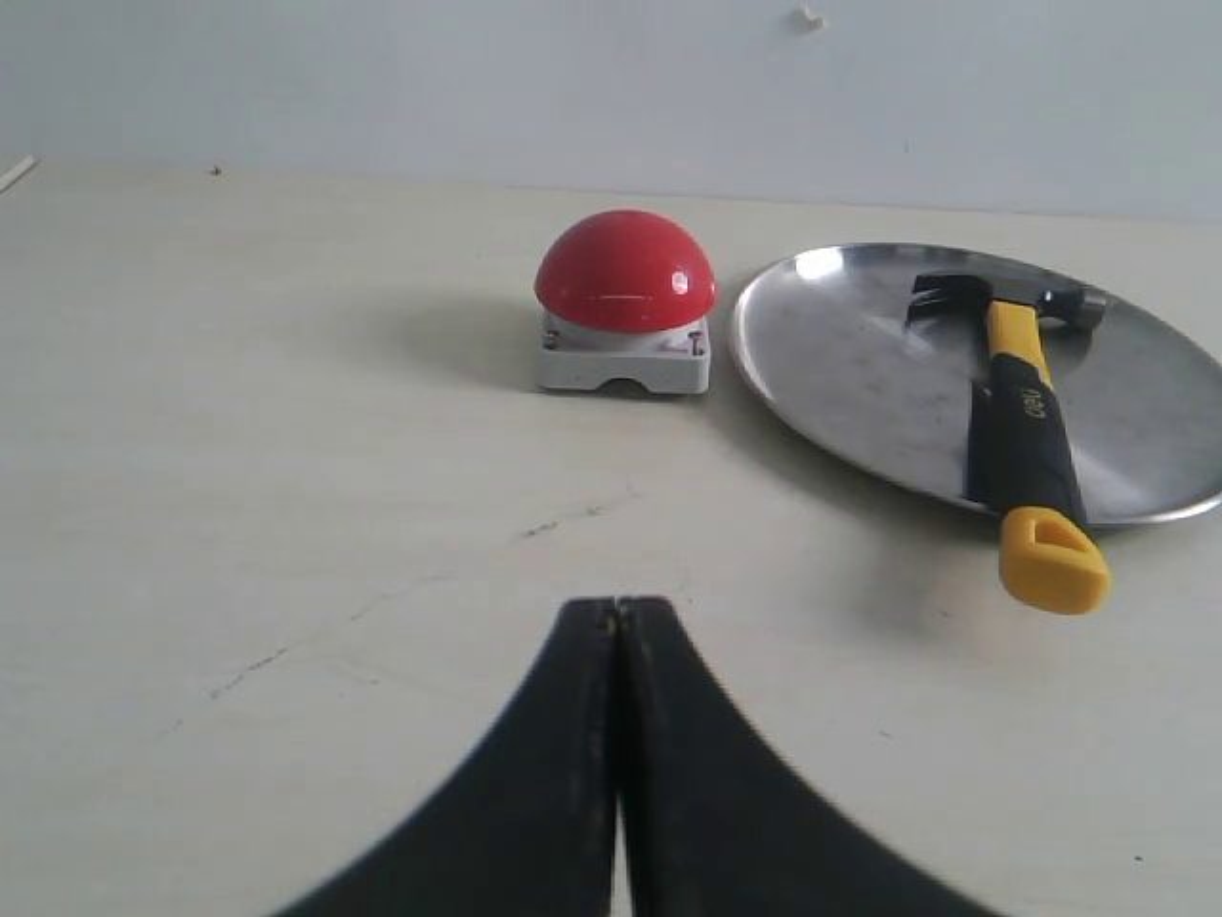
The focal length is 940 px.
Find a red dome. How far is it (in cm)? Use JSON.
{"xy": [625, 272], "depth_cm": 43.8}
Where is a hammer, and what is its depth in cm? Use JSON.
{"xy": [1054, 568], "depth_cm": 31.3}
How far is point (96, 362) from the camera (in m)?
0.458
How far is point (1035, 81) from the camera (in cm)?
65.2
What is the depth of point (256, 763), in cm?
28.7
